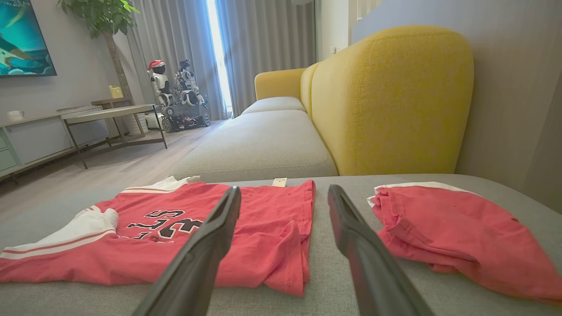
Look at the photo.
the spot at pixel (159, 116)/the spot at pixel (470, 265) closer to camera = spot at pixel (470, 265)
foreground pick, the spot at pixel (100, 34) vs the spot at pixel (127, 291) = spot at pixel (127, 291)
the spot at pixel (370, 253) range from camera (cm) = 7.0
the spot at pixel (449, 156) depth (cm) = 57.4
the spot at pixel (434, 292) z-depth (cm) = 20.4
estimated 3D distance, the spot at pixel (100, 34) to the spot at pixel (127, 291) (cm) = 393.6
